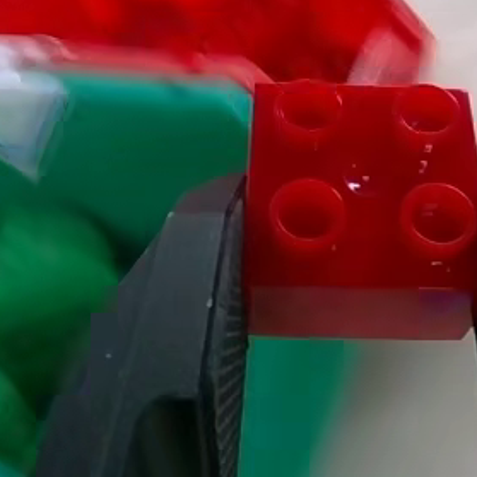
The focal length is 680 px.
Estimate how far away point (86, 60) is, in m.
0.203
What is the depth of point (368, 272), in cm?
8.7
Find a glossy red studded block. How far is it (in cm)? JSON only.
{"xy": [363, 209], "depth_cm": 9.1}
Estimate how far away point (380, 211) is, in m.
0.091
